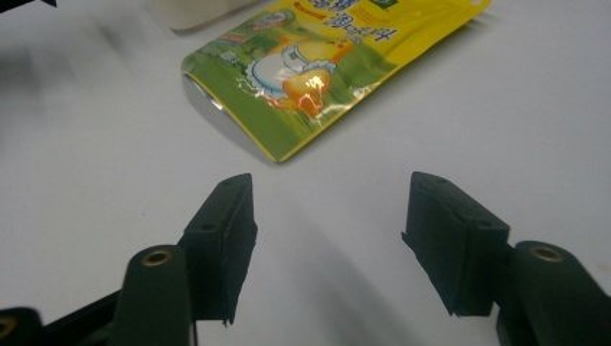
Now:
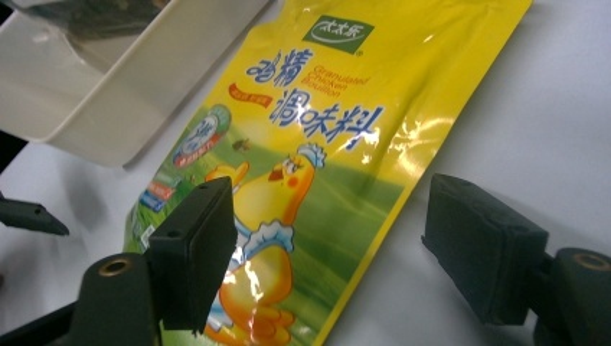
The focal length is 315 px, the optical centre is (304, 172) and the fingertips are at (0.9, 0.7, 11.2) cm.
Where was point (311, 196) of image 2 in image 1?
[350, 54]
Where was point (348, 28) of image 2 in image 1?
out of view
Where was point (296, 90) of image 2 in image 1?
[345, 14]
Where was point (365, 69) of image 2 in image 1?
[389, 17]
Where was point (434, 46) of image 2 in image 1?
[429, 16]
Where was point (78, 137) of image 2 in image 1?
out of view
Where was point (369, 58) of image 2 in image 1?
[392, 14]
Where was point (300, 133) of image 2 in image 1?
[344, 32]
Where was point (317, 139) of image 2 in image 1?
[356, 35]
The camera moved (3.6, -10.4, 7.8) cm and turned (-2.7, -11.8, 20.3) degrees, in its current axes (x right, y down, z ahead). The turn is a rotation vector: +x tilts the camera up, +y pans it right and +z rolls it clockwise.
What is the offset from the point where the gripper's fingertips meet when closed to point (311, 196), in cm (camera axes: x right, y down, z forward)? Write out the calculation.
Same point in image 1: (350, 54)
Lens distortion: small
Corrected for the turn = (350, 54) rotated by (2.7, 11.8, -20.3) degrees = (369, 11)
Parallax in y = 11 - 196 = -185 px
Pixels from centre = 11 - 172 = -161 px
Depth = (focal length · move down - pixels from centre · move ahead) / parallax = (315 · (-10.4) - (-161) · 7.8) / (-185) = (-3276 - (-1255.8)) / (-185) = -2020.2 / (-185) = 10.9 cm
Right of the camera = (x - centre x) · depth / focal length = (311 - 304) · 10.9 / 315 = 0.2 cm
Down from the camera = (y - centre y) · depth / focal length = (196 - 172) · 10.9 / 315 = 0.8 cm
Offset = (right, down, depth) - fingertips = (0.2, 0.8, 10.9) - (0.9, 0.7, 11.2) = (-0.7, 0.1, -0.3) cm
Between the fingers? yes
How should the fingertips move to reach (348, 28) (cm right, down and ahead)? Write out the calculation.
Same point in image 1: out of view, so can't triangulate
Estimated depth ≈ 15.1 cm
Right of the camera = (x - centre x) · depth / focal length = (348 - 304) · 15.1 / 315 = 2.1 cm
Down from the camera = (y - centre y) · depth / focal length = (28 - 172) · 15.1 / 315 = -6.9 cm
Offset = (right, down, depth) - fingertips = (2.1, -6.9, 15.1) - (0.9, 0.7, 11.2) = (1.2, -7.6, 3.9) cm
Between the fingers? no
